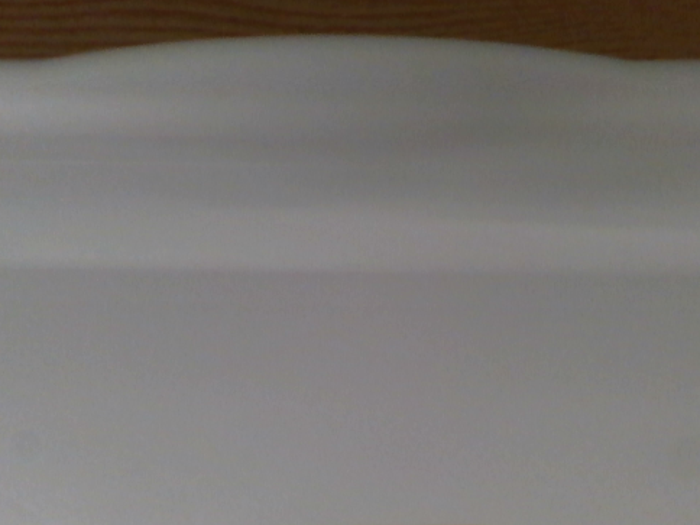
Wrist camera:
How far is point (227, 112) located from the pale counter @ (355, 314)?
approximately 8.7 centimeters
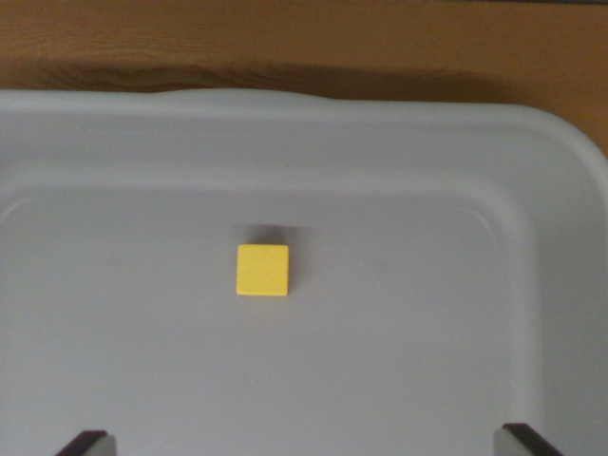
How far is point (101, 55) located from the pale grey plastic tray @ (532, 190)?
approximately 42.4 centimeters
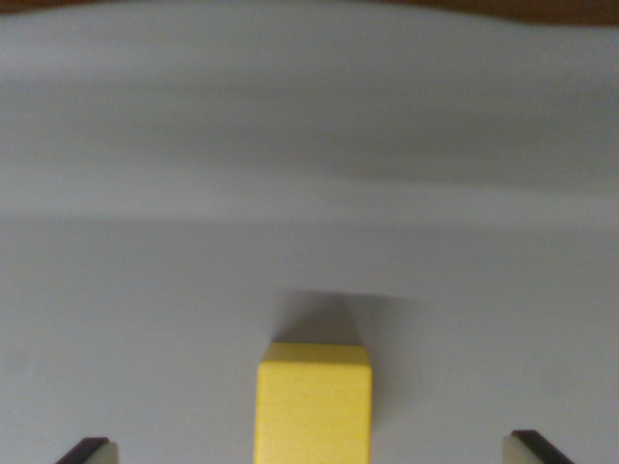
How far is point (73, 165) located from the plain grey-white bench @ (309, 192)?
approximately 10.9 centimeters
